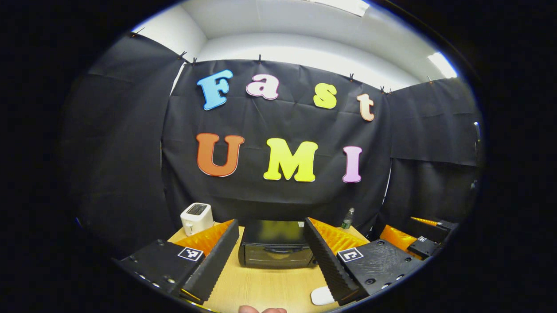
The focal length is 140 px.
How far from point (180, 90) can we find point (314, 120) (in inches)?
37.79

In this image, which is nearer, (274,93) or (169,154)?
(169,154)

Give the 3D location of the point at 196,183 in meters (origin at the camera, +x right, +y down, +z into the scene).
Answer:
(-0.497, 0.187, 0.746)

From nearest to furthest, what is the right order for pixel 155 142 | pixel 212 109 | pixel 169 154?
pixel 155 142
pixel 169 154
pixel 212 109

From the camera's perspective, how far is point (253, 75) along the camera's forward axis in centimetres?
84.8

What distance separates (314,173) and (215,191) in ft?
2.066

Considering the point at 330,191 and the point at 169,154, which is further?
the point at 330,191

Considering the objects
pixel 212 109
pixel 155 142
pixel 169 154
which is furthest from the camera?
pixel 212 109

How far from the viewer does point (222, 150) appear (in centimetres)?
80.9

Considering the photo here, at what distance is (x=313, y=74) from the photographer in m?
0.912

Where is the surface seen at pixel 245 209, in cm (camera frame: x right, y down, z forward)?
(-20.2, 37.2, 80.1)

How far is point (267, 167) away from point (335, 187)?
46.7cm

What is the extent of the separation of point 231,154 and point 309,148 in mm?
481

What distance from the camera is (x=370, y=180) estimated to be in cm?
86.8

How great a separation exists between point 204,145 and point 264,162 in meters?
0.388

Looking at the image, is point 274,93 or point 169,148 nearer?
point 169,148

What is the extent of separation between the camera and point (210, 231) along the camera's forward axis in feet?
0.328

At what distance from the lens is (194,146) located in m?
0.760

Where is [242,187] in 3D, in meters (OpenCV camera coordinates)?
(-0.216, 0.215, 0.814)

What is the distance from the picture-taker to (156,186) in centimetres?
57.8

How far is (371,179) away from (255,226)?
0.873 metres

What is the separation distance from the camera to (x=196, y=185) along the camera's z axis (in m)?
0.745

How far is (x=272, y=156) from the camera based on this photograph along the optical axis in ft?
2.778
